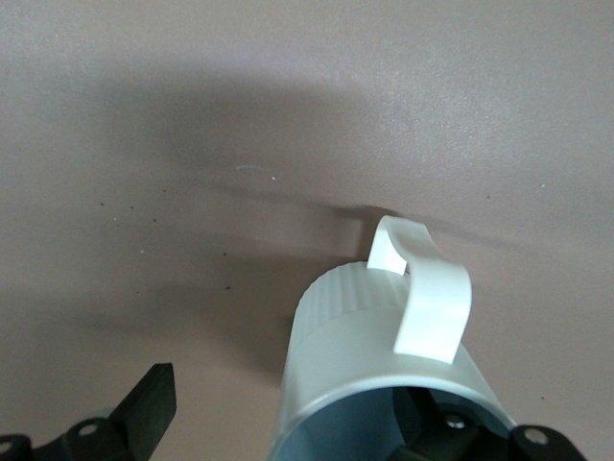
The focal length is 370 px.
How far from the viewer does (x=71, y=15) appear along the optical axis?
0.542ft

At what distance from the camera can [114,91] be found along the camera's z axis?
17.4cm

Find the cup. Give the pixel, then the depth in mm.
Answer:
[356,327], 130 mm

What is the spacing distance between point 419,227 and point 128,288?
0.160 m

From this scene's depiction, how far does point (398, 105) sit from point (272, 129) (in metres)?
0.059

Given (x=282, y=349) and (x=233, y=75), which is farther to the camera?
(x=282, y=349)

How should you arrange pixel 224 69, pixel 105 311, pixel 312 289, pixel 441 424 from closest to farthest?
1. pixel 441 424
2. pixel 224 69
3. pixel 312 289
4. pixel 105 311

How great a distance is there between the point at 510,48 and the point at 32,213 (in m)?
0.248

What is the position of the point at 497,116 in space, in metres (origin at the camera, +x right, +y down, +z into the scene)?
(0.087, -0.053, 0.170)

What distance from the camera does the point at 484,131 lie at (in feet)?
0.563

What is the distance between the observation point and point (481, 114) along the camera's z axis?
6.68 inches

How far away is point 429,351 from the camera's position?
10.8 centimetres

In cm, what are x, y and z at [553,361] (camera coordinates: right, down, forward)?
(13.7, 7.3, 20.7)

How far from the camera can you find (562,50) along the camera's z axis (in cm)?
16.0

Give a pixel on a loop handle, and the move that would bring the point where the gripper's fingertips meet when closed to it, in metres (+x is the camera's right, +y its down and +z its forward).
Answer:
(431, 298), offset (0.045, -0.041, -0.060)

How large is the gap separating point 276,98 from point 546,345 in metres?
0.195

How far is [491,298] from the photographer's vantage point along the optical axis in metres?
0.197

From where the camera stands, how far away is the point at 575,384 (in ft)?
0.692

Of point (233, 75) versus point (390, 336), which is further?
point (233, 75)
